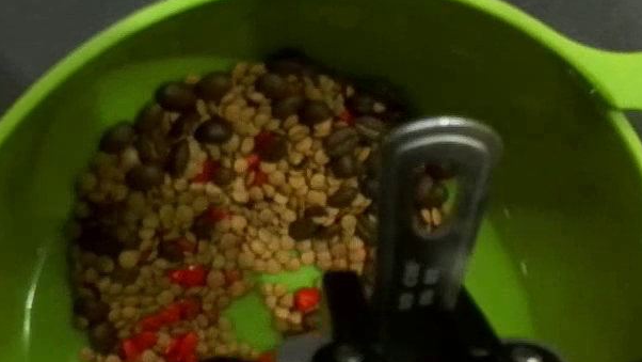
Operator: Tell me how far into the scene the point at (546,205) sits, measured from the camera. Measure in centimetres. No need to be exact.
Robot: 24 cm.
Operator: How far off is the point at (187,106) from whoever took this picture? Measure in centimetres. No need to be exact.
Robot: 23 cm.
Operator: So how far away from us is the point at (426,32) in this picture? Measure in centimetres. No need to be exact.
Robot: 20 cm.
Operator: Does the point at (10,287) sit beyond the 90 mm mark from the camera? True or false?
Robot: True.
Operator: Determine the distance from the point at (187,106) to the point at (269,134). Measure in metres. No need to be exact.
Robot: 0.03 m.
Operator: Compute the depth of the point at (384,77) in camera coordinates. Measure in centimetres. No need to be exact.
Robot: 24 cm.
